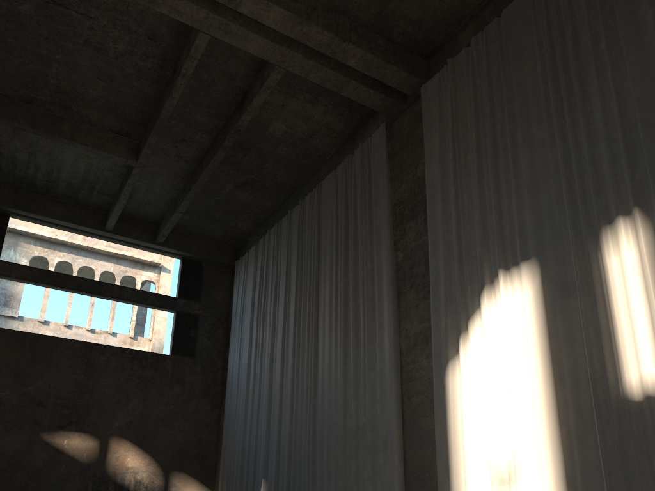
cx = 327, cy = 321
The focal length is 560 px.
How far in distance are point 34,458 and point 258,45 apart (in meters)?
10.8

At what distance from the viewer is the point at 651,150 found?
610 centimetres

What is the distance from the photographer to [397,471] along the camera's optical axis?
8835 mm

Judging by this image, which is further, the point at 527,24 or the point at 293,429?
the point at 293,429

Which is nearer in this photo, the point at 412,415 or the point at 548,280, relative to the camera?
the point at 548,280

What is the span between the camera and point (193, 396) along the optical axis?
16.2 m

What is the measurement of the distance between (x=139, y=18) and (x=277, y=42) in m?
2.48

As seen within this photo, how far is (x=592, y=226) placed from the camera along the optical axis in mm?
6618

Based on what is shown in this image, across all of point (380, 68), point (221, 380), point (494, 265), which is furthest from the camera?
point (221, 380)

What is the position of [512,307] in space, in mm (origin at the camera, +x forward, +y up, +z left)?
(7440, 189, -2451)

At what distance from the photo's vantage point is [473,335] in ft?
25.9

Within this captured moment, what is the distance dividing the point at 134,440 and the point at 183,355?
9.07ft

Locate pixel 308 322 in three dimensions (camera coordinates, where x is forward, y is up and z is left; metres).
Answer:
(12.35, -0.02, 0.41)

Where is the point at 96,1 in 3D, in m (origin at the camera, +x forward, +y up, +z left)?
(9.47, 5.39, 3.89)

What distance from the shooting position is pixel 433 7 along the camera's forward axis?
9.48m

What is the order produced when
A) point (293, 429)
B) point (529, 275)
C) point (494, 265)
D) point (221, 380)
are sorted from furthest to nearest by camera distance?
point (221, 380) → point (293, 429) → point (494, 265) → point (529, 275)

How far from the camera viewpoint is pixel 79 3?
31.2 feet

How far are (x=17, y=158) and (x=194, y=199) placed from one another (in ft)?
14.1

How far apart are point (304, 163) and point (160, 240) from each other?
528cm

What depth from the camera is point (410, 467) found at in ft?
28.8

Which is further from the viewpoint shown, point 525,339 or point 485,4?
point 485,4

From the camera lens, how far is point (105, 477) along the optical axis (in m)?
14.4

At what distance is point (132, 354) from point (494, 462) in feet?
37.3
